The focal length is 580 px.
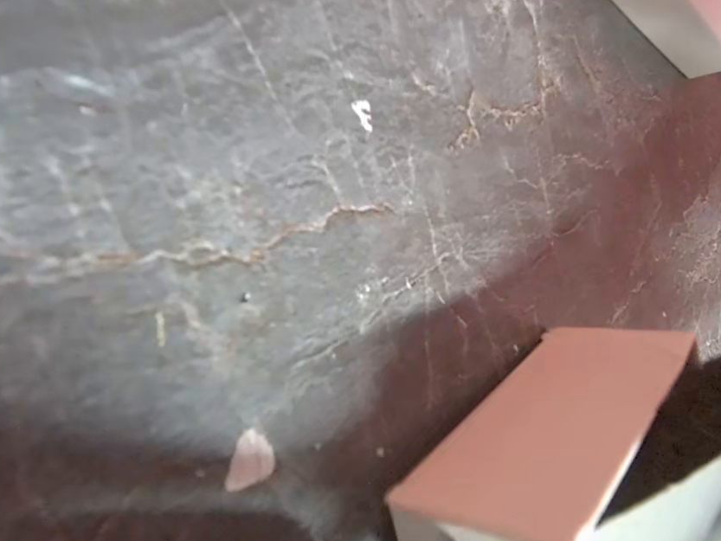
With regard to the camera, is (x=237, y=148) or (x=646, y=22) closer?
(x=237, y=148)

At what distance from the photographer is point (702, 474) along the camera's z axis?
0.100 m

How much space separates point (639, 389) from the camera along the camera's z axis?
113mm

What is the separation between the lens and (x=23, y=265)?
0.072 m

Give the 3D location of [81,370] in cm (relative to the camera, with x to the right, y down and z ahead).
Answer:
(-3.5, 1.2, 7.7)

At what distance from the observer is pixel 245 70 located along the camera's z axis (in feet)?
0.302

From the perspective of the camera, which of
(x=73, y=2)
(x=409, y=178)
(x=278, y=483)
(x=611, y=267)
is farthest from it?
(x=611, y=267)

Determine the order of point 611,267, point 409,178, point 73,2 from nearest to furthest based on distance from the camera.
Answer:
point 73,2, point 409,178, point 611,267

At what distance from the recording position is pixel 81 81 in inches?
3.02

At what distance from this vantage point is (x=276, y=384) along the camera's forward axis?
0.096 meters

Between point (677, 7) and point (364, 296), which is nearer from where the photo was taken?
point (364, 296)

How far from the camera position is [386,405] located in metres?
0.112

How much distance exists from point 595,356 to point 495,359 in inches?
0.87

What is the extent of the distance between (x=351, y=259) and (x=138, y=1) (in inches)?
2.00

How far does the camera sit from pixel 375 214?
110 millimetres

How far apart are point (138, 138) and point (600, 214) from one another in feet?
0.444

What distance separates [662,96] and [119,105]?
190 millimetres

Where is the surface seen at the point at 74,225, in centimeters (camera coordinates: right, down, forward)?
(-3.6, -0.6, 7.6)

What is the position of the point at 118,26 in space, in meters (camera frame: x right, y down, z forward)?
(-0.032, -0.031, 0.079)

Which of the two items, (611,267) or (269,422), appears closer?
(269,422)

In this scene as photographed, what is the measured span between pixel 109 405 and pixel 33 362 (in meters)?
0.011

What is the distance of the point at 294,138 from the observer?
0.322 ft
